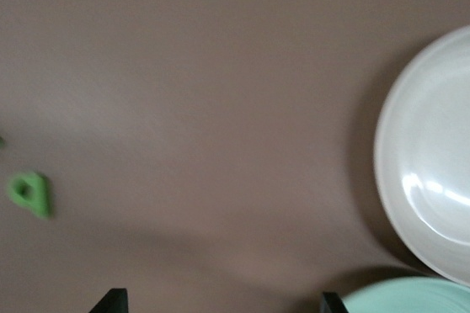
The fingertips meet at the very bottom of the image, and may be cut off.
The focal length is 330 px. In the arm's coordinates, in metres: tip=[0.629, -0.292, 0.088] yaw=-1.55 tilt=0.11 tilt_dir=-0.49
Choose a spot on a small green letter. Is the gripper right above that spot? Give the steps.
Small green letter: pixel (28, 190)
Going straight down, the gripper lands at: (226, 264)
Gap right in the image ≈ -0.149 m
Gap up in the image ≈ 0.060 m
Image right, in the arm's axes = (cos(yaw), sin(yaw)) = (cos(-1.55), sin(-1.55)) = (0.021, -1.000)
Image up, in the arm's axes = (-sin(yaw), cos(yaw)) = (1.000, 0.021)
Move = gap right × image right + gap up × image up = -0.149 × (0.021, -1.000) + 0.060 × (1.000, 0.021) = (0.057, 0.150) m
Target = tip + move = (0.629, -0.292) + (0.057, 0.150) = (0.686, -0.142) m
Length of the move = √(0.057² + 0.150²) = 0.160 m
Lined up (within 0.02 m)? 0.160 ≥ 0.02, so no
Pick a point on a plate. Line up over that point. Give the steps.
Plate: pixel (443, 151)
Going straight down, the gripper lands at: (226, 264)
Gap right in the image ≈ 0.173 m
Gap up in the image ≈ 0.086 m
Image right, in the arm's axes = (cos(yaw), sin(yaw)) = (cos(-1.55), sin(-1.55)) = (0.021, -1.000)
Image up, in the arm's axes = (-sin(yaw), cos(yaw)) = (1.000, 0.021)
Move = gap right × image right + gap up × image up = 0.173 × (0.021, -1.000) + 0.086 × (1.000, 0.021) = (0.090, -0.171) m
Target = tip + move = (0.629, -0.292) + (0.090, -0.171) = (0.719, -0.463) m
Length of the move = √(0.090² + (-0.171)²) = 0.193 m
Lined up to begin with (within 0.02 m)? 0.193 ≥ 0.02, so no
